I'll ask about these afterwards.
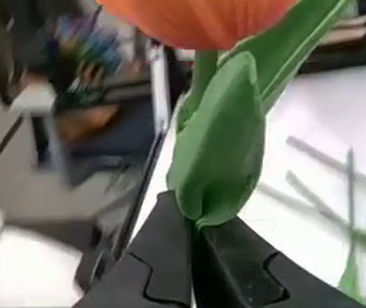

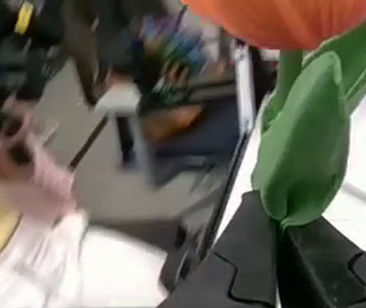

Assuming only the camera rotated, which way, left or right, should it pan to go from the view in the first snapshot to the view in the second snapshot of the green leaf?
left

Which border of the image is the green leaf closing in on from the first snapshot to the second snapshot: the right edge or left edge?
right edge

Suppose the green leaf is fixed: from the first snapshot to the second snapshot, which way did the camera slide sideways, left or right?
left

